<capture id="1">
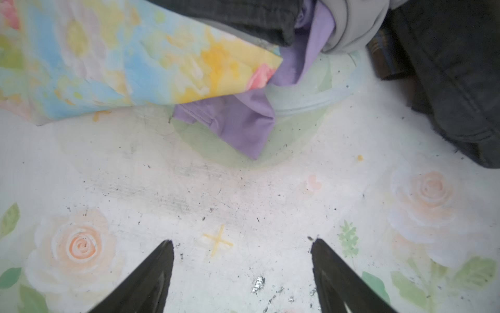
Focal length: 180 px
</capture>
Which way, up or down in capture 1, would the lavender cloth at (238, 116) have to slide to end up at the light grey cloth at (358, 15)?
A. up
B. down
A
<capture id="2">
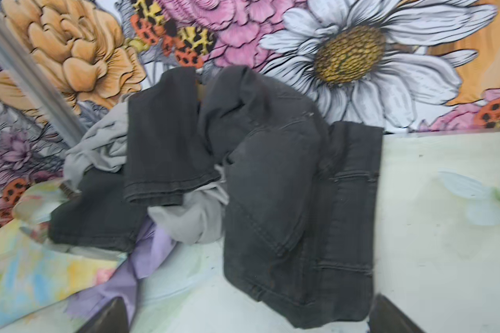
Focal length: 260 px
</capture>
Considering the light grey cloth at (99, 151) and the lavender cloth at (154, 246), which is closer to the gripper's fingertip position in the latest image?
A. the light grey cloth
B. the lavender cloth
B
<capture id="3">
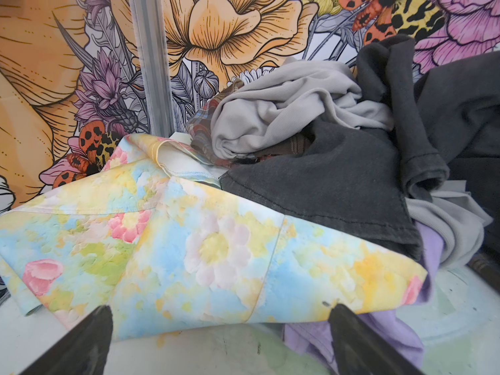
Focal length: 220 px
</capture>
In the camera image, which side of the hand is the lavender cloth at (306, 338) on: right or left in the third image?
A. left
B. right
B
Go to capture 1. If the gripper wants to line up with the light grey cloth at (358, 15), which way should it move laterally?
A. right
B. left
A
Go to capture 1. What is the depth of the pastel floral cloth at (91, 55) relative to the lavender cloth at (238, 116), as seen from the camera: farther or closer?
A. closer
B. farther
A
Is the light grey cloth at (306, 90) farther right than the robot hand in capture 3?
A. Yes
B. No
A
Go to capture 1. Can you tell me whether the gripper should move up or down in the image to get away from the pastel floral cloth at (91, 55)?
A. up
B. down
B
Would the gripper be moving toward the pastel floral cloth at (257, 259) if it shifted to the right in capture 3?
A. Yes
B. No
A
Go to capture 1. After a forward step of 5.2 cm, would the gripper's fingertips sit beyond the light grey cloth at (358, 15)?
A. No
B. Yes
A
